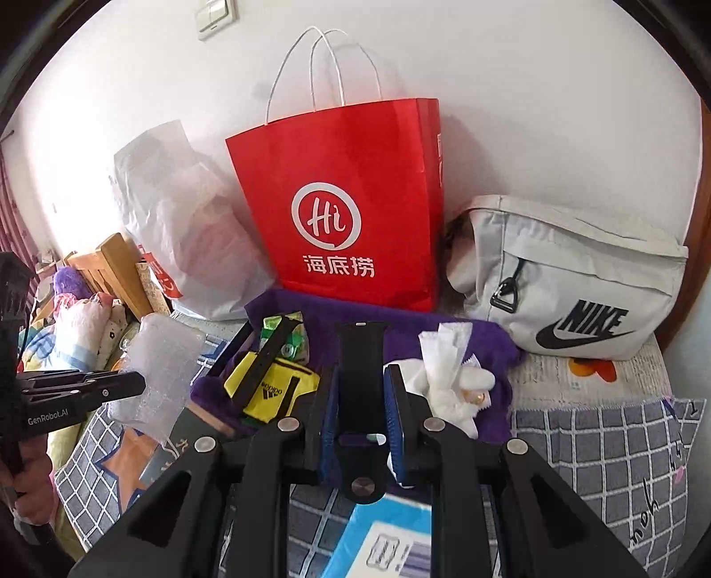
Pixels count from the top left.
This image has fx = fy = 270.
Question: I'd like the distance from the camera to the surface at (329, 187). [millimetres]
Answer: It's roughly 264mm from the lens.

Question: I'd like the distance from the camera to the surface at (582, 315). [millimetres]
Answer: It's roughly 229mm from the lens.

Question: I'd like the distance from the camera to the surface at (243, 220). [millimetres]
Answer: It's roughly 439mm from the lens.

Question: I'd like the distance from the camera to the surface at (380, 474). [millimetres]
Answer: It's roughly 89mm from the lens.

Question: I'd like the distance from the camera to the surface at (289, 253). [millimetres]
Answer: It's roughly 351mm from the lens.

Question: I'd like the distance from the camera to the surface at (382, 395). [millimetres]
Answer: It's roughly 109mm from the lens.

